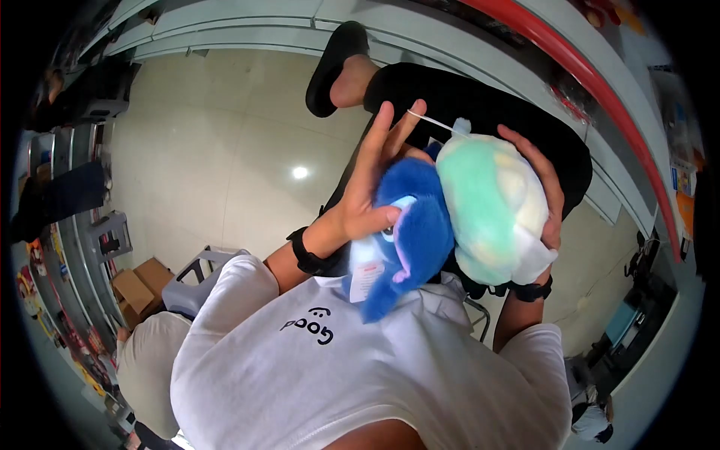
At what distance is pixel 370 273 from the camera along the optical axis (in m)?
0.25

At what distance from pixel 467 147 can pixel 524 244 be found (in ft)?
0.32

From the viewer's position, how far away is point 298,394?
152mm

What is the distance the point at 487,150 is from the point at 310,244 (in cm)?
23.8

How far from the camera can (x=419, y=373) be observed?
201 mm

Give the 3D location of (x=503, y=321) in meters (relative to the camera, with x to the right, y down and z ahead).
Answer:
(0.262, 0.178, 0.334)

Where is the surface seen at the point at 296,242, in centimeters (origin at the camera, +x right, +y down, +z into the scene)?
(-8.8, 2.6, 30.9)

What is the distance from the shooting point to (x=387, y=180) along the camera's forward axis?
219mm

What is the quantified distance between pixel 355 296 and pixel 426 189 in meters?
0.15

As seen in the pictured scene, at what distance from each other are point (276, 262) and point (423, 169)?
25.6cm

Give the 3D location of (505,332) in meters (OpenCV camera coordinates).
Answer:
(0.265, 0.199, 0.326)

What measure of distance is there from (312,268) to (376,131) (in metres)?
0.21

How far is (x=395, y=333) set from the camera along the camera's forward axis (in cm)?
26.4

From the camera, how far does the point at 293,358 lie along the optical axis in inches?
7.37

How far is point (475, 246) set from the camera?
185mm

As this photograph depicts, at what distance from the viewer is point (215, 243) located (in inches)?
45.76

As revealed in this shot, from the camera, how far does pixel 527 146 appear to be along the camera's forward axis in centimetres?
16.9
